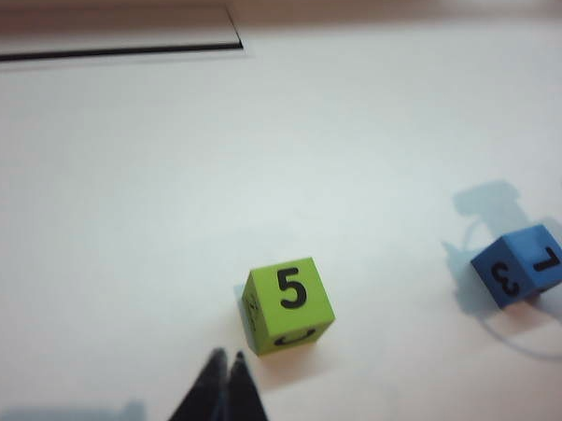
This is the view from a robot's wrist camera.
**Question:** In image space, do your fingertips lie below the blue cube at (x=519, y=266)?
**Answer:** Yes.

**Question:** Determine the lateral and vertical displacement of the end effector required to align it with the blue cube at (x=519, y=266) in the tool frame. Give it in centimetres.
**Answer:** Go 21.5 centimetres right and 14.3 centimetres down.

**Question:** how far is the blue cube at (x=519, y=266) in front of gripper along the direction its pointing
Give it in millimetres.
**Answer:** The blue cube at (x=519, y=266): 221 millimetres.

